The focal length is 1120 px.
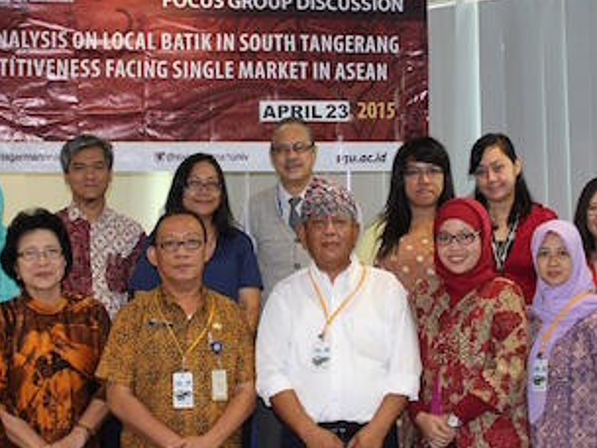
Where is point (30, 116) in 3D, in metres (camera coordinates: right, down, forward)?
(-1.31, -0.52, 5.43)

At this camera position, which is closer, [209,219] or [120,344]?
[120,344]

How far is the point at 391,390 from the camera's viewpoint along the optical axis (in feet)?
11.4

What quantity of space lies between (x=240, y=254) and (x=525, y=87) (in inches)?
97.5

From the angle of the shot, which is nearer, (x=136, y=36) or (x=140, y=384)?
(x=140, y=384)

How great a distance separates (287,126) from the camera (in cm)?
429

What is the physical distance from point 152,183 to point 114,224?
335 cm

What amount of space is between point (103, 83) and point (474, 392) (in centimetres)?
288

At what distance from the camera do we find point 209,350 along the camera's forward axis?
3486 mm

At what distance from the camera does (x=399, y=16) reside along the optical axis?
5651mm

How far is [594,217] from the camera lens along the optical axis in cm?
389

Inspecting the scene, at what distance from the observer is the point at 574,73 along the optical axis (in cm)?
573

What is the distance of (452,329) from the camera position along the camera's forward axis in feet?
11.3

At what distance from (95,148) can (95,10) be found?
143cm

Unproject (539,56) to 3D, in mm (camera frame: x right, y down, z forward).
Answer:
(1262, -882, 5878)

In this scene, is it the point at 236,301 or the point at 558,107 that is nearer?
the point at 236,301

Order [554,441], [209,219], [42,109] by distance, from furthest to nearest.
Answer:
[42,109] → [209,219] → [554,441]

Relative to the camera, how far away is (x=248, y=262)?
13.4ft

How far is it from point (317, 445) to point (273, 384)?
23cm

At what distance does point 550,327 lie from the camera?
344 cm

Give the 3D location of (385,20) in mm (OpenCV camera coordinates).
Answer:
(443, -1030, 5646)

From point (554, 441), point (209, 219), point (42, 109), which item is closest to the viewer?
point (554, 441)

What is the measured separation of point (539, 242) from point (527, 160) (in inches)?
96.7
